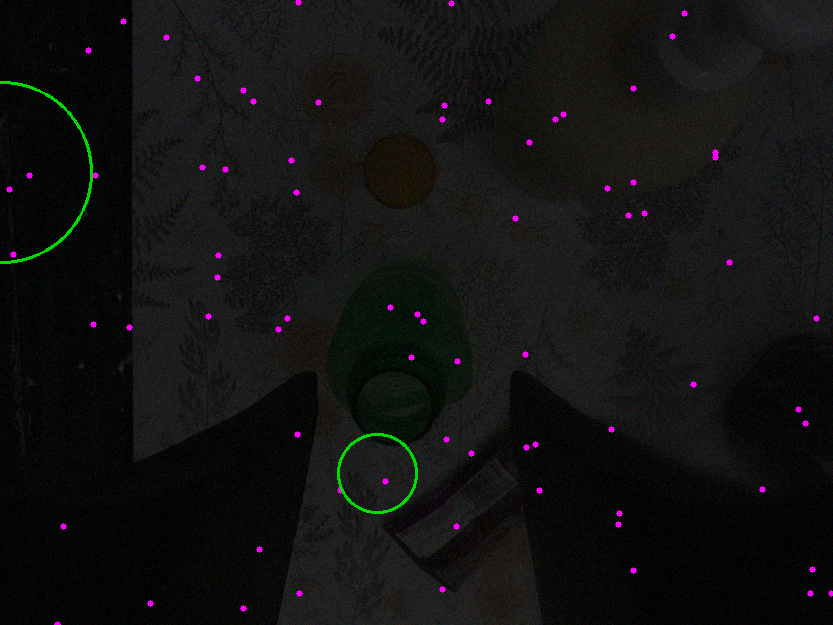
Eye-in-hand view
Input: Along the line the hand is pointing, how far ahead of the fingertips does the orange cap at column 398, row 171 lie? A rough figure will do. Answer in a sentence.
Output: Depth-wise, along the approach, the orange cap at column 398, row 171 lies in front of the fingers by 6 inches.
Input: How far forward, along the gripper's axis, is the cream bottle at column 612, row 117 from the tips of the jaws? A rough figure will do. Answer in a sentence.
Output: The axial distance from the jaws to the cream bottle at column 612, row 117 is 3 inches.
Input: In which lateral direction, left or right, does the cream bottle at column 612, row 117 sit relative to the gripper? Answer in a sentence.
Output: The side of the gripper that the cream bottle at column 612, row 117 is on is the right.
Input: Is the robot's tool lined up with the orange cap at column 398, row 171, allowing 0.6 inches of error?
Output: nope
